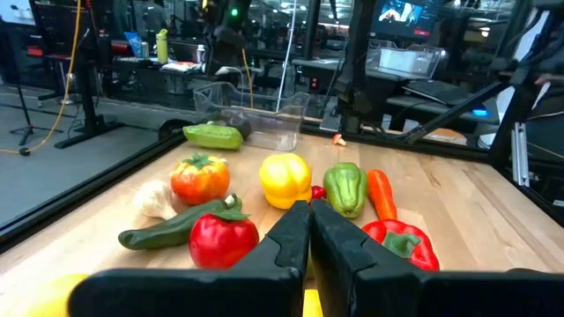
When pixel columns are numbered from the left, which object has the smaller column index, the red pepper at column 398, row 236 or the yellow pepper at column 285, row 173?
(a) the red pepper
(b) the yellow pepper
b
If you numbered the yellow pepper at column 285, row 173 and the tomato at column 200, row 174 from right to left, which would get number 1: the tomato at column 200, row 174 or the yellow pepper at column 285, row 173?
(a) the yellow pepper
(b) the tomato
a
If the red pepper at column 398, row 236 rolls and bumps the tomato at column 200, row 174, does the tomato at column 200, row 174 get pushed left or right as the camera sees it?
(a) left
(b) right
a
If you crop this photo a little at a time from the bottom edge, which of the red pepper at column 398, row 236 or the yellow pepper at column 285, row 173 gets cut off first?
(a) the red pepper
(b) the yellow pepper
a
